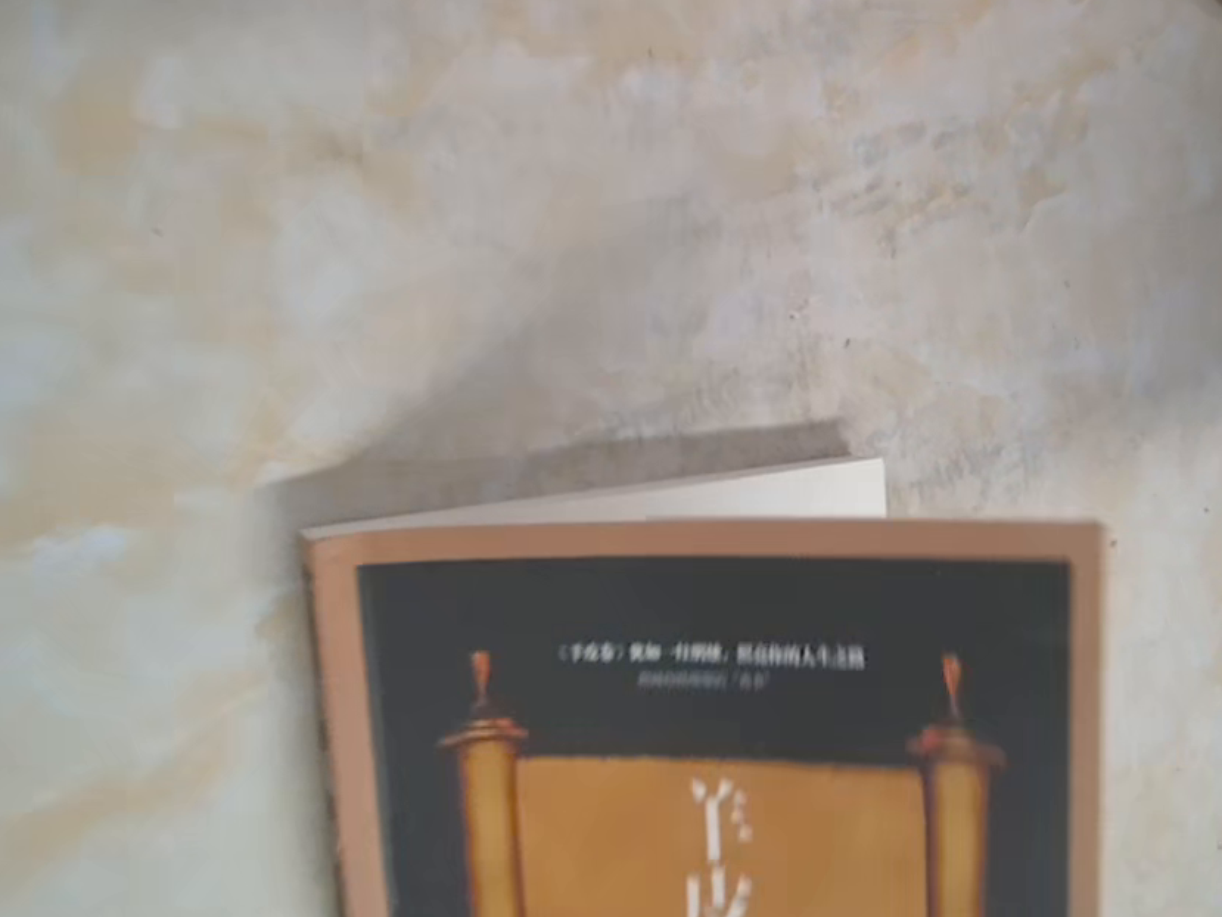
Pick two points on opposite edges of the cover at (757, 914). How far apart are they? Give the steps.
True size ≈ 14.3 cm
Endpoints: (348, 914), (1093, 914)
Size in the image = 1093 − 348 = 745 px
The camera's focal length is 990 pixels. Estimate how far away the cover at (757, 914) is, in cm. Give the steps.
Distance from the camera = focal length × true size / size in the image = 990 × 14.3 / 745 = 19.0 cm
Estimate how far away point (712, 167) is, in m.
0.241
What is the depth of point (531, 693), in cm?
18.8
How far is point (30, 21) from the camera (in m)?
0.163
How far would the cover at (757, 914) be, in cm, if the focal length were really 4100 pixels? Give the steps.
Distance from the camera = focal length × true size / size in the image = 4100 × 14.3 / 745 = 78.7 cm
